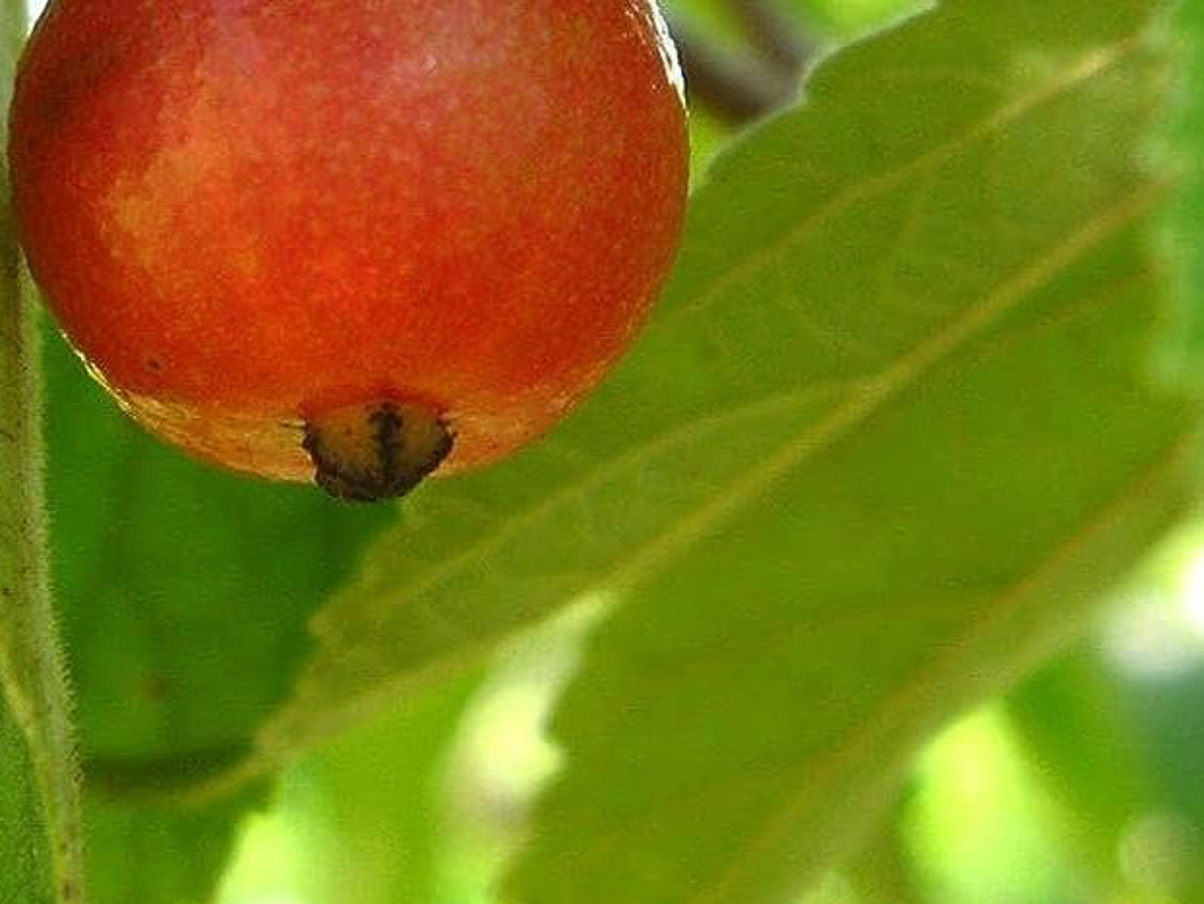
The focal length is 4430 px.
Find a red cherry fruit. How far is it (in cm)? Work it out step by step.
Position in the image: (351, 159)
Endpoints: (18, 206), (678, 115)
Size in the image = sqrt((678 - 18)**2 + (206 - 115)**2) = 666 px
True size ~ 1.3 cm
Depth = focal length * true size / size in the image = 4430 * 1.3 / 666 = 8.6 cm
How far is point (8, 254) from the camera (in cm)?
9.1
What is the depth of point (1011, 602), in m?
0.13
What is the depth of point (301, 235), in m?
0.09
